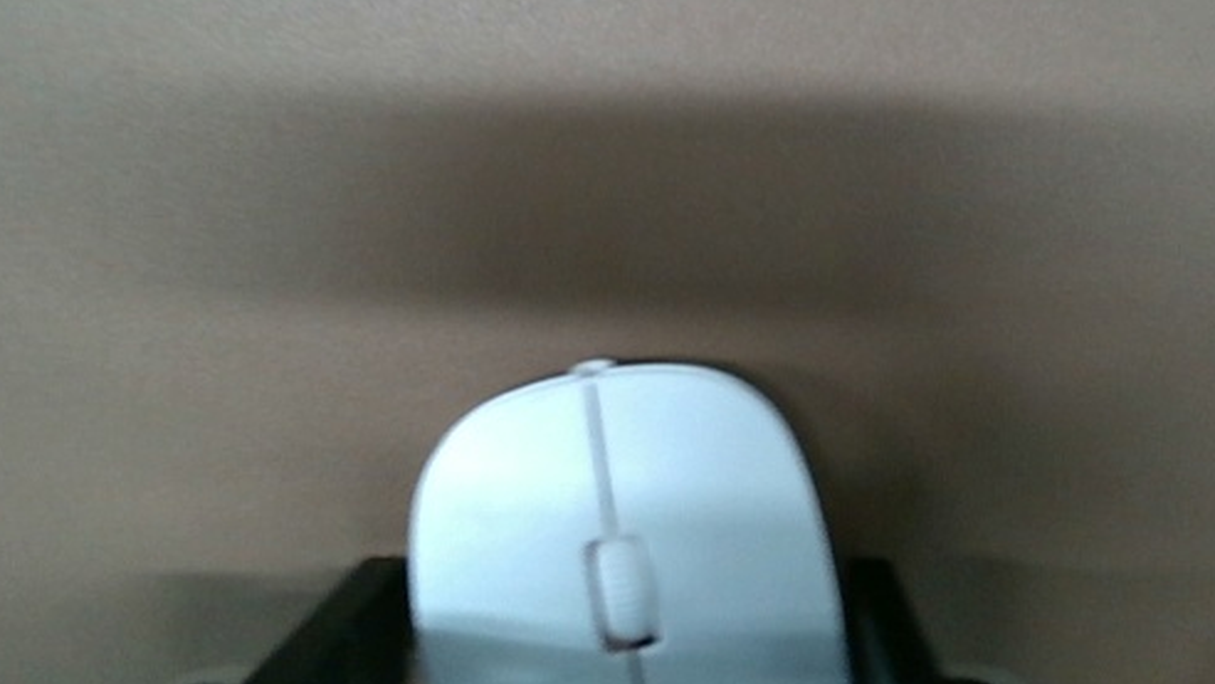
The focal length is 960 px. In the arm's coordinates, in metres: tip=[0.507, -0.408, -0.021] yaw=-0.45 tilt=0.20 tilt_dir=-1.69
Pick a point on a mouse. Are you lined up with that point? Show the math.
Mouse: at (623, 596)
Where the gripper would land: (624, 597)
Error right in the image ≈ 0.001 m
Error up in the image ≈ 0.021 m
Image right, in the arm's axes = (cos(yaw), sin(yaw)) = (cos(-0.45), sin(-0.45)) = (0.900, -0.435)
Image up, in the arm's axes = (-sin(yaw), cos(yaw)) = (0.435, 0.900)
Move = error right × image right + error up × image up = 0.001 × (0.900, -0.435) + 0.021 × (0.435, 0.900) = (0.010, 0.018) m
Target = tip + move = (0.507, -0.408) + (0.010, 0.018) = (0.517, -0.390) m
Length of the move = √(0.010² + 0.018²) = 0.021 m
Lined up (within 0.02 m)? 0.021 ≥ 0.02, so no
